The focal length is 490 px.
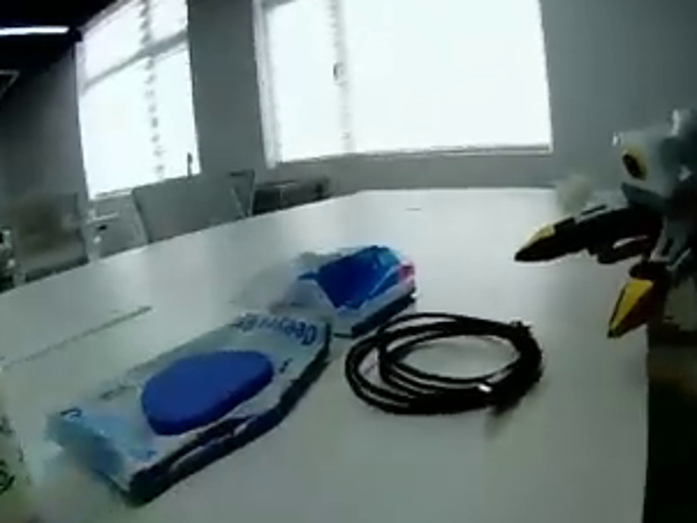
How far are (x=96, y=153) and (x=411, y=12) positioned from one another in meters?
3.367

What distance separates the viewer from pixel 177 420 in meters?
0.284

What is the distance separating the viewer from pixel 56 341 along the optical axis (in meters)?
0.510

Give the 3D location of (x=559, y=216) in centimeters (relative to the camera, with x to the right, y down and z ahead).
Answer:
(47.3, -11.0, 103.4)

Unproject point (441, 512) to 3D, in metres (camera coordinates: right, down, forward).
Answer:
(0.041, 0.113, 0.197)

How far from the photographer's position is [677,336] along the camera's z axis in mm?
1890

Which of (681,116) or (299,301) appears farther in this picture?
(299,301)

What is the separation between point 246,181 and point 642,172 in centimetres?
225.0

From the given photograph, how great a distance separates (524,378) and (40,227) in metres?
2.985

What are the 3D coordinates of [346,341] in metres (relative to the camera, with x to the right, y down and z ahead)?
(-0.002, 0.070, 0.428)

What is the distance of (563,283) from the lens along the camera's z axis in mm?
522

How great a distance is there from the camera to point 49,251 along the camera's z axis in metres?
2.539

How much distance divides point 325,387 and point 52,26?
210.90 inches

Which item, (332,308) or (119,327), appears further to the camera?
(119,327)

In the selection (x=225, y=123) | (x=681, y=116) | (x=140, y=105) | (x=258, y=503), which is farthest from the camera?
(x=140, y=105)

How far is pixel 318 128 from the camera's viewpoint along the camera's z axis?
2924 millimetres

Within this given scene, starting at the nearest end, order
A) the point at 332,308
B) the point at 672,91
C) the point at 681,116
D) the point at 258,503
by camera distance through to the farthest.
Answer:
1. the point at 258,503
2. the point at 681,116
3. the point at 332,308
4. the point at 672,91

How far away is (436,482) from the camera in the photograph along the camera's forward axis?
0.220 meters

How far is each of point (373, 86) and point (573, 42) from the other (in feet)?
3.709

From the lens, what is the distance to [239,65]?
3.080 meters

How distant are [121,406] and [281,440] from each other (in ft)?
0.393

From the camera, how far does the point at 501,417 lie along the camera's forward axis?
270 millimetres

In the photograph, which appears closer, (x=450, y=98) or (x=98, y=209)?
(x=450, y=98)
